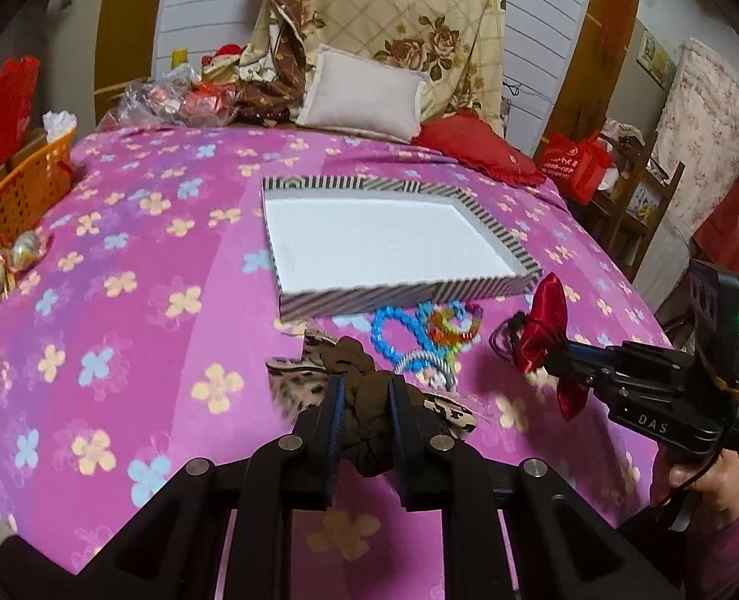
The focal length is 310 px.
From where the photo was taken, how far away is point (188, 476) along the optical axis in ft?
0.19

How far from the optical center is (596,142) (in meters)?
0.93

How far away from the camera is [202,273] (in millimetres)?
275

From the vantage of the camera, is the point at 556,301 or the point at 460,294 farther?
the point at 460,294

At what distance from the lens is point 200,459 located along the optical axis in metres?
0.07

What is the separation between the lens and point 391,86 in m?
0.86

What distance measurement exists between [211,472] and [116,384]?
0.630 feet

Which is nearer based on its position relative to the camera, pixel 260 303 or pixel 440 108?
pixel 260 303

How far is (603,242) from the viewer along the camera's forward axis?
99.5cm

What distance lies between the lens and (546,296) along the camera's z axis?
0.19 metres

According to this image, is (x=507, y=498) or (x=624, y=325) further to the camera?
(x=624, y=325)

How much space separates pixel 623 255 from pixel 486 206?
3.702ft

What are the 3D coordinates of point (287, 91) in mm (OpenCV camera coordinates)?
(-256, -656, 768)

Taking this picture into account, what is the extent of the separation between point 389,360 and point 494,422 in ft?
0.35

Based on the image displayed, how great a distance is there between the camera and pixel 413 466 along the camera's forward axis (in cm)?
7.2

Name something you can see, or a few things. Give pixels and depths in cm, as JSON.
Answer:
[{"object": "brown scrunchie", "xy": [368, 400], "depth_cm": 11.7}, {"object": "pink bedspread", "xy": [120, 320], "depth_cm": 21.0}, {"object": "striped box", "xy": [408, 298], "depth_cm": 28.5}]

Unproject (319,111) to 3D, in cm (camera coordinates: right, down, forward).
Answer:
(-15.5, -59.3, 81.9)

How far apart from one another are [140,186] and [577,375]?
60.4cm
